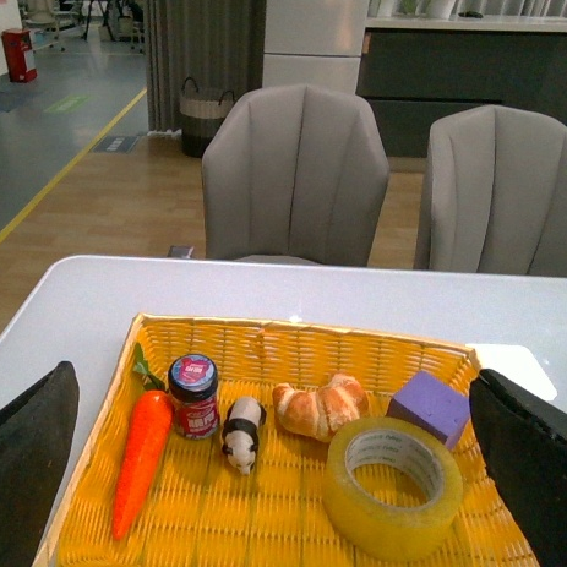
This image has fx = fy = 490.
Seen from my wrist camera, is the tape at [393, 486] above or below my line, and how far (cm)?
32.1 centimeters down

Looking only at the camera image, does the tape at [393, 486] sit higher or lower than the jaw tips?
lower

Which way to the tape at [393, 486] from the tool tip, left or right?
right

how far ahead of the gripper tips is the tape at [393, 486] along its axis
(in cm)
~21.6 centimeters

